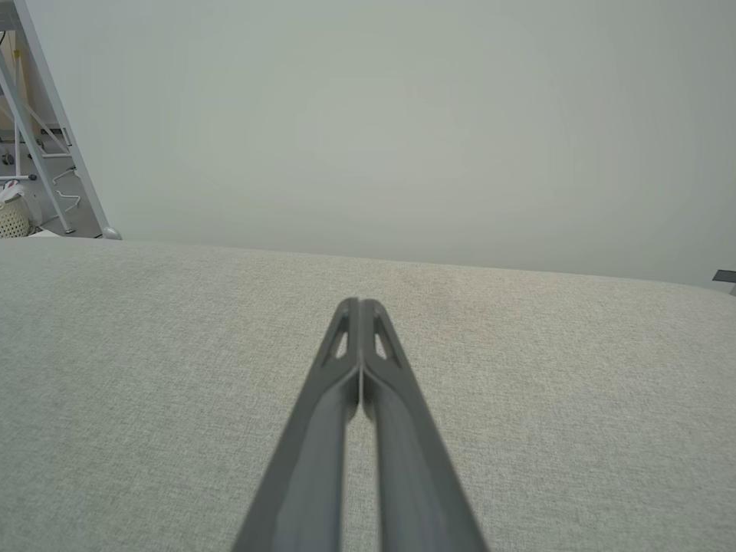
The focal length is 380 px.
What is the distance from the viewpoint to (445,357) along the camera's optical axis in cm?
29.1

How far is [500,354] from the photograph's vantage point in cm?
30.1

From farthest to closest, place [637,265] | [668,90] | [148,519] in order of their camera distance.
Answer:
[637,265]
[668,90]
[148,519]

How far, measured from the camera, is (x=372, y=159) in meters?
0.56

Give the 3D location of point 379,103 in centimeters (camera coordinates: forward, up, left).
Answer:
(51.4, 23.5, -1.5)

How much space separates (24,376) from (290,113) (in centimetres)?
44.7

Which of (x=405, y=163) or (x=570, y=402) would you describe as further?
(x=405, y=163)

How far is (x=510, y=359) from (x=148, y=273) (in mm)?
362

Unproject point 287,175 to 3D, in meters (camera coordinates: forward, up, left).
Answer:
(0.602, 0.163, 0.130)

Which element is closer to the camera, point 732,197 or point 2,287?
point 2,287

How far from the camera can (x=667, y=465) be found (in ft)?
0.76

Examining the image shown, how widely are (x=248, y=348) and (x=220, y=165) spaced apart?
1.433 ft

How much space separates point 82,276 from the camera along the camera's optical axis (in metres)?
0.38

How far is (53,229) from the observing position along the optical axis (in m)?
1.27

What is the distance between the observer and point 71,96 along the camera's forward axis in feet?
1.99

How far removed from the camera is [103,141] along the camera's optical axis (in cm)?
64.3

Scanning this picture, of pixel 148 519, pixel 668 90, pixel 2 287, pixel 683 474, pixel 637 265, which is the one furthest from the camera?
pixel 637 265

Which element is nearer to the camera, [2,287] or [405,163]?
[2,287]

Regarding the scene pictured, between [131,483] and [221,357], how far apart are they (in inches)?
3.89

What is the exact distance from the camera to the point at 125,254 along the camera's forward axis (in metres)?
0.43

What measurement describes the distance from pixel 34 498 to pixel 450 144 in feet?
1.77

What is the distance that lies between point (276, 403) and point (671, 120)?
0.54 m

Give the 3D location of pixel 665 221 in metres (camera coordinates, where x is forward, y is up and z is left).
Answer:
(0.518, 0.073, -0.398)
